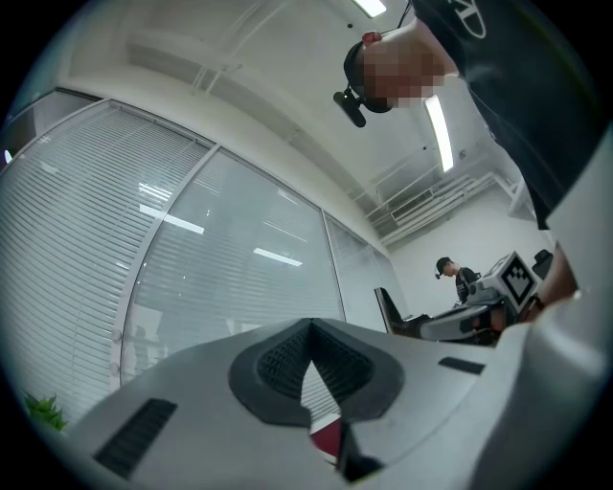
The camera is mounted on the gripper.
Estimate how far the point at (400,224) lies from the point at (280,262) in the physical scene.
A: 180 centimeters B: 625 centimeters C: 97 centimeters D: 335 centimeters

D: 335 centimeters

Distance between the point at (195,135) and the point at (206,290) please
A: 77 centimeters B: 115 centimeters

B: 115 centimeters

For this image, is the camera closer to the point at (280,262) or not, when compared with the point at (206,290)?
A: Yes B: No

B: No

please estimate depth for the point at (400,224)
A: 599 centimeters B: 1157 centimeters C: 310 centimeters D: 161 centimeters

C: 310 centimeters

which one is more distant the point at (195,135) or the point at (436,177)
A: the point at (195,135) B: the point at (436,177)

B: the point at (436,177)

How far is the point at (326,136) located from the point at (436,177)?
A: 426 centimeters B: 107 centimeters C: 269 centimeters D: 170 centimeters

C: 269 centimeters

